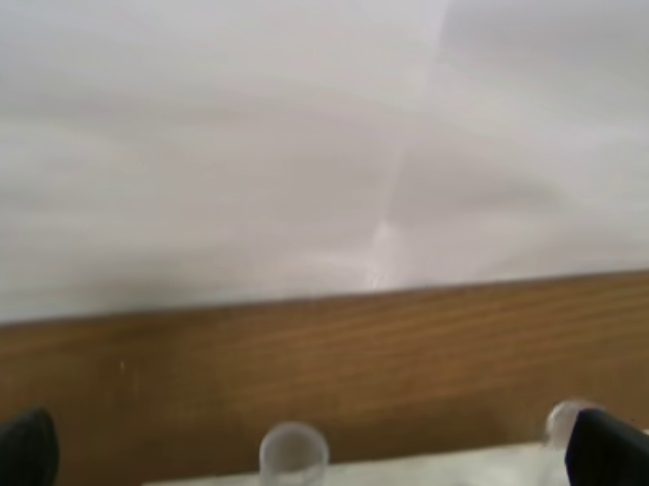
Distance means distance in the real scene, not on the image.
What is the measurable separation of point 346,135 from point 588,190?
168mm

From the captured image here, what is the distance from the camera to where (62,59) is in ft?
0.69

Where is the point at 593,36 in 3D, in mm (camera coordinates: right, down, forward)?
(130, -100, 257)

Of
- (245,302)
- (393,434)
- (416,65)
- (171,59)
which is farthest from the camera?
(245,302)

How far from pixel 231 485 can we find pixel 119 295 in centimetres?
17.9

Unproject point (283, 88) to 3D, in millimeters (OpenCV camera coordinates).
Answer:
(-19, -70, 239)

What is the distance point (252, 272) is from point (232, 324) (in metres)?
0.03

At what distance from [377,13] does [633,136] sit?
0.593ft

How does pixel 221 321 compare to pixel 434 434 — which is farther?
pixel 221 321

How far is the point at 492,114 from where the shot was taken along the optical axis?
0.904ft

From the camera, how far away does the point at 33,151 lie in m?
0.23

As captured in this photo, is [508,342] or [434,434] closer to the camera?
[434,434]

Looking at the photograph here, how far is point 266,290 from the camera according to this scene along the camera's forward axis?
32.8 centimetres

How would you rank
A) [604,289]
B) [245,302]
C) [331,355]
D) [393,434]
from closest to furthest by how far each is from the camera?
[393,434] < [331,355] < [245,302] < [604,289]

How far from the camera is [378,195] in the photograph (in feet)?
0.97

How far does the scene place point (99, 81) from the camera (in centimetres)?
21.8

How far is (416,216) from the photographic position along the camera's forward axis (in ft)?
1.03

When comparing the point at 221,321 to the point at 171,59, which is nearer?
the point at 171,59

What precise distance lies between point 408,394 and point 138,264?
0.17 meters

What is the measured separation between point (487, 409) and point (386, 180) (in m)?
0.14

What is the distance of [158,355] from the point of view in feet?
0.97

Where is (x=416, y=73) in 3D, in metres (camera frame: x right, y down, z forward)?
(0.043, -0.080, 0.250)

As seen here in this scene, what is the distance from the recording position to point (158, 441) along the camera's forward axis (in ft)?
0.84
